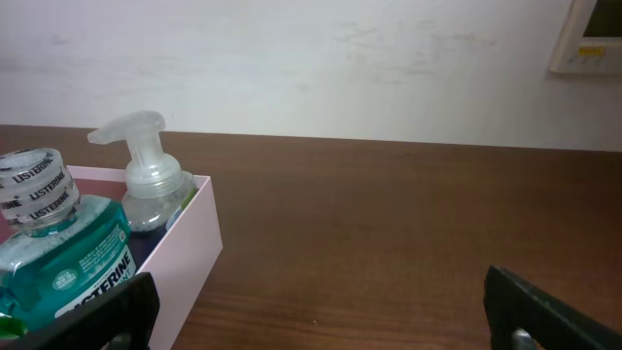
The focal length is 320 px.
What is the distance between the camera and pixel x=87, y=221? Roughly is fine. 179 mm
Need depth of pixel x=307, y=239 from the camera. Roughly is fine. 369 mm
Between pixel x=597, y=99 and pixel x=421, y=327, which is at greater depth? pixel x=597, y=99
From pixel x=597, y=99, how far is pixel x=501, y=204? Roughly is fine. 316 mm
